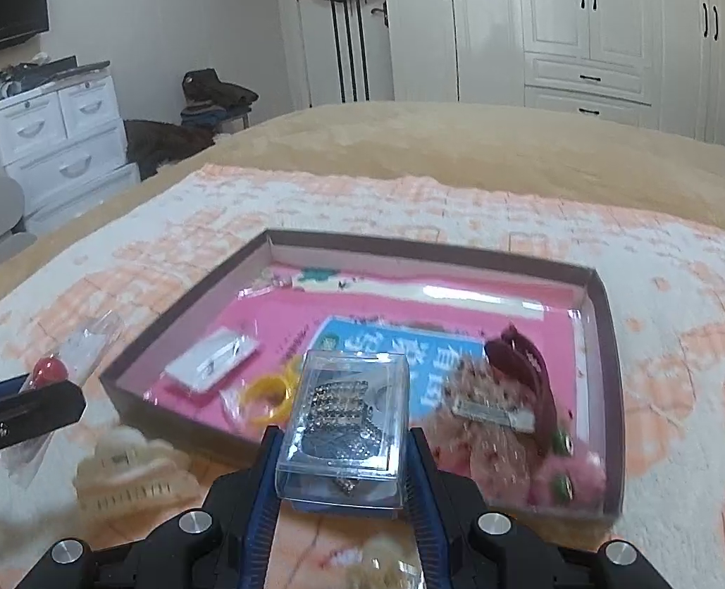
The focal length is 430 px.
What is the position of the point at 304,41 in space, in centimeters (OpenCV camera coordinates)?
(-42.6, -200.4, 296.8)

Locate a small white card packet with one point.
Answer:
(211, 364)

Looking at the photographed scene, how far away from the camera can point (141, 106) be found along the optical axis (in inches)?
73.96

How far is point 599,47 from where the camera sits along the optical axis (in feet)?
6.248

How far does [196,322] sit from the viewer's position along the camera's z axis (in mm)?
327

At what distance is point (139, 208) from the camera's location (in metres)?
0.622

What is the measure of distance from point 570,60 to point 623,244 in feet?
7.395

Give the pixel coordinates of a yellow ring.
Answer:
(271, 399)

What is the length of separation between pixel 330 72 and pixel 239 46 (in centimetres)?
79.8

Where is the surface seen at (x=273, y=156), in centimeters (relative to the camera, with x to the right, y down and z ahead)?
(-17.4, -27.8, 82.5)

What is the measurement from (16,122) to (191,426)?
56.66 inches

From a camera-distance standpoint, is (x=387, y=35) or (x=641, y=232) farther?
(x=387, y=35)

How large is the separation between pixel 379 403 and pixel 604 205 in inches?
22.30

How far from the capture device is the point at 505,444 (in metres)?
0.195

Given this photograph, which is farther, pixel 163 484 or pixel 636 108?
pixel 636 108

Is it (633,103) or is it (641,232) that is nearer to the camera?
(641,232)

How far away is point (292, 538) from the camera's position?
0.601 feet

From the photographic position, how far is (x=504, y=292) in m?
0.346

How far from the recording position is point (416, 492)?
0.297ft
